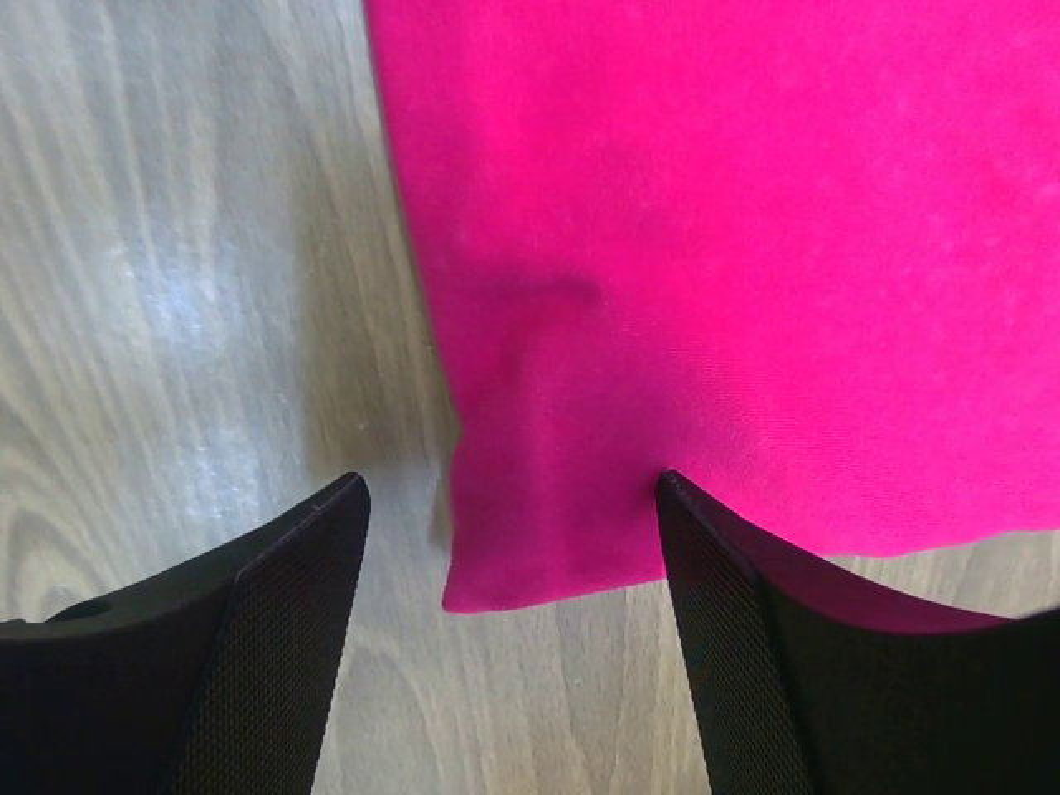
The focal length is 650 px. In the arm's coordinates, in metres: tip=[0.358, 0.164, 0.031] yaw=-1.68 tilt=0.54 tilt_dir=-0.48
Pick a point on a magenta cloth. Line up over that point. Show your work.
Magenta cloth: pixel (737, 240)
Where the gripper would land: (500, 466)
Offset right in the picture ≈ 0.057 m
Offset up in the picture ≈ 0.052 m
Picture right, in the arm's axes = (cos(yaw), sin(yaw)) = (cos(-1.68), sin(-1.68)) = (-0.109, -0.994)
Picture up, in the arm's axes = (-sin(yaw), cos(yaw)) = (0.994, -0.109)
Move = offset right × picture right + offset up × picture up = 0.057 × (-0.109, -0.994) + 0.052 × (0.994, -0.109) = (0.045, -0.062) m
Goal = tip + move = (0.358, 0.164) + (0.045, -0.062) = (0.403, 0.102) m
Length of the move = √(0.045² + (-0.062)²) = 0.077 m
Lined up already (within 0.02 m)? 0.077 ≥ 0.02, so no
